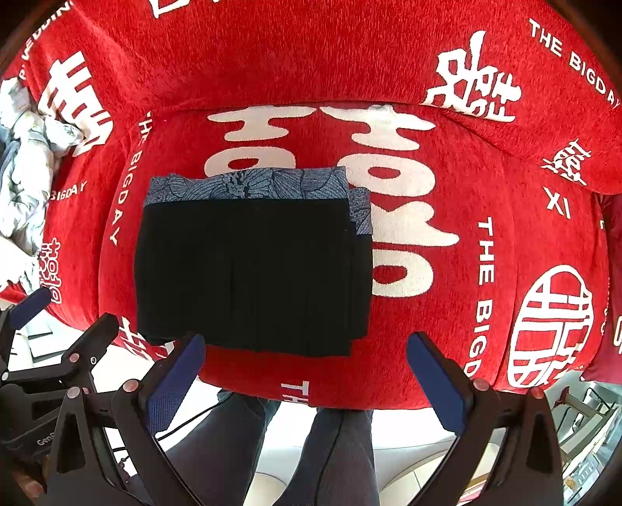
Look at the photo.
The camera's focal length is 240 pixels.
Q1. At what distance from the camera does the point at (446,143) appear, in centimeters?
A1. 28.6 centimeters.

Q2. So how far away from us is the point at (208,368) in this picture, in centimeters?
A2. 31.7 centimeters.

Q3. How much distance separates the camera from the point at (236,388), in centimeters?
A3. 31.8 centimeters.

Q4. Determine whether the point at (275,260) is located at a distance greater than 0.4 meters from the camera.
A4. No.

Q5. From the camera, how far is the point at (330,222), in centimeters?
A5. 22.6 centimeters.

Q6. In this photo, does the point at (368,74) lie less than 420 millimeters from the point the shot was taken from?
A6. Yes.

